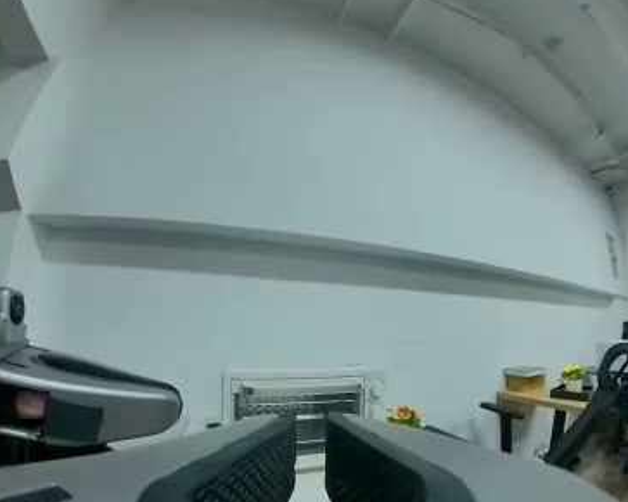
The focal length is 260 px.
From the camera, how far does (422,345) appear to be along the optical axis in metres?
1.177

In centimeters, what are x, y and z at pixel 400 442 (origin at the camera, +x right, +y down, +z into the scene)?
(2.9, 6.3, 7.1)

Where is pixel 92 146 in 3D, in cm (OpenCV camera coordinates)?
(-86.9, -44.4, 83.7)

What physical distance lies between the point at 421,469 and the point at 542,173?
2.617 meters

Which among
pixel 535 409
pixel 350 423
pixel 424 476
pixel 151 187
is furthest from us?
pixel 535 409

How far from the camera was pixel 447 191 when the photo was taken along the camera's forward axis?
1291 millimetres

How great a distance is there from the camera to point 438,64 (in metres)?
1.651

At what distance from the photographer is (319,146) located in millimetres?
1116

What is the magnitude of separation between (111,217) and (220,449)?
40.39 inches

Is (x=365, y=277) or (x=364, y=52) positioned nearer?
(x=365, y=277)

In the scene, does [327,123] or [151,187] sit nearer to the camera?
[151,187]

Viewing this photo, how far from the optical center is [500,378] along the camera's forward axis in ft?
4.230

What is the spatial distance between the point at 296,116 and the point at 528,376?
6.199 ft

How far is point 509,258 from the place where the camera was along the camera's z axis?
1335 millimetres

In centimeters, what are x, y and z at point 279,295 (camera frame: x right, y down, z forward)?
(-14.1, 17.7, 103.9)

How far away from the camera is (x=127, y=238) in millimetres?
920

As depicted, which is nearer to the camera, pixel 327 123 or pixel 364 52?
pixel 327 123

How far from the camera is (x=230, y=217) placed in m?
0.916

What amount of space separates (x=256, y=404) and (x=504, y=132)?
2339 millimetres

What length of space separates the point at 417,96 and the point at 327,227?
1.118 meters

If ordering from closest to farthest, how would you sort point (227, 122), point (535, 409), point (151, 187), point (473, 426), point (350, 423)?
point (350, 423) < point (151, 187) < point (227, 122) < point (473, 426) < point (535, 409)

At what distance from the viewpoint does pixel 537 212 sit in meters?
1.577

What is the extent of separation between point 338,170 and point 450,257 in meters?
0.666
